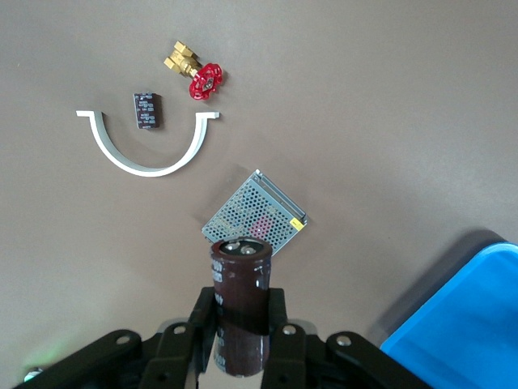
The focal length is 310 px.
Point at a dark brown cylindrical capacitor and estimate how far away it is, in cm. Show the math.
Location: (239, 280)
Edges: (218, 306), (268, 306)
Size in pixels = 268 − 218 = 50 px
Physical size ≈ 2.3 cm
Depth = focal length × physical size / size in pixels = 310 × 2.3 / 50 = 14.3 cm
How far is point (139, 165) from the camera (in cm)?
46.9
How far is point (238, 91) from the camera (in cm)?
42.3
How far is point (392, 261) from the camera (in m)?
0.471
